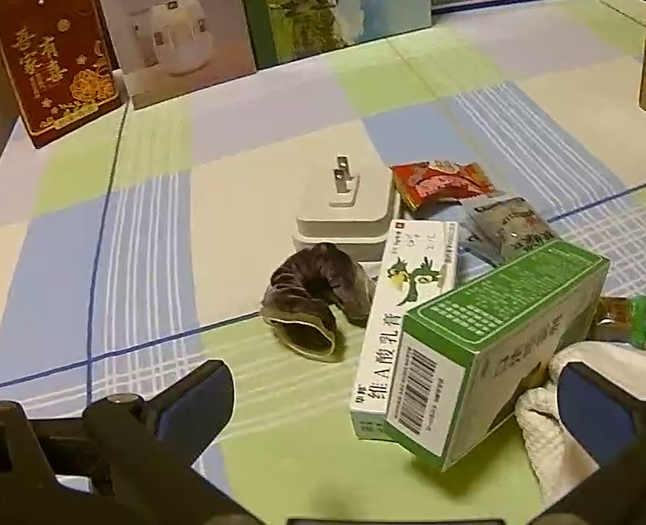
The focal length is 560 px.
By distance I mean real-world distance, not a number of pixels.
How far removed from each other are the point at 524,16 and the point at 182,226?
0.462 metres

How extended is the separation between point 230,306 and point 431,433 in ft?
0.559

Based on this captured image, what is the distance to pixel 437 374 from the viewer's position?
0.179m

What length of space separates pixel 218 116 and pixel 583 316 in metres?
0.377

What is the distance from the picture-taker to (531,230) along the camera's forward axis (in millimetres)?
301

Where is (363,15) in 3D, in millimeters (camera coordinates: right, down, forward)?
(37, -258, 549)

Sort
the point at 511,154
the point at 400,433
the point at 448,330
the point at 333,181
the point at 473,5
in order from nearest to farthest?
the point at 448,330 → the point at 400,433 → the point at 333,181 → the point at 511,154 → the point at 473,5

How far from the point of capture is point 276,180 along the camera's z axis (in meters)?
0.411

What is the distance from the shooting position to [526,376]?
0.209 m

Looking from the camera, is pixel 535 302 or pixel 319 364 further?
pixel 319 364

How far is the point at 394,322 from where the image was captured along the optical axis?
0.263 metres

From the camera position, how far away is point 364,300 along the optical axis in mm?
289

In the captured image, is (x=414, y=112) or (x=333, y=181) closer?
(x=333, y=181)

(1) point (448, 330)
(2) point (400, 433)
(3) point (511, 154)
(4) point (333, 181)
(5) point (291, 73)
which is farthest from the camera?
(5) point (291, 73)

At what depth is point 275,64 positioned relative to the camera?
55.8 centimetres

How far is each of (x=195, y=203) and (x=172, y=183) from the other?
4.2cm

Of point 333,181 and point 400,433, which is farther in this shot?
point 333,181

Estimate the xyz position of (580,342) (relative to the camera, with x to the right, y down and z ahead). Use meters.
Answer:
(0.121, 0.039, 0.245)

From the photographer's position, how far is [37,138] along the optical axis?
1.676ft

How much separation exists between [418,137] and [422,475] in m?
0.272

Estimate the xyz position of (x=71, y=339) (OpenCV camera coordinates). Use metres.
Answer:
(-0.159, 0.049, 0.327)

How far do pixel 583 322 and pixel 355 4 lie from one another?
43.2 centimetres

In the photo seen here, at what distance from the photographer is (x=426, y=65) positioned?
0.513 meters
